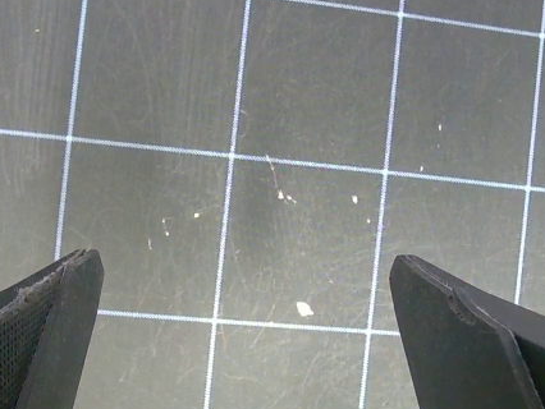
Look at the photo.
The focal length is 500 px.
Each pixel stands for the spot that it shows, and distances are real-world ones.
A straight line from the spot at pixel (x=495, y=58) to the spot at pixel (x=149, y=73) would be 236 mm long.
The spot at pixel (x=301, y=293) appears at a camera distance of 332 mm.
The distance between the lens and the spot at pixel (x=353, y=157) is 336 mm.
The spot at pixel (x=4, y=224) has a depth from the camera of 307 mm.
The distance between the lens and the spot at pixel (x=149, y=73) is 319 mm.
The spot at pixel (x=495, y=58) has a depth from the camera of 350 mm.
Taking depth into account, the spot at pixel (x=355, y=345) and the spot at pixel (x=260, y=321) are 66 mm apart.
The spot at pixel (x=260, y=321) lies at roughly 328 mm from the camera.
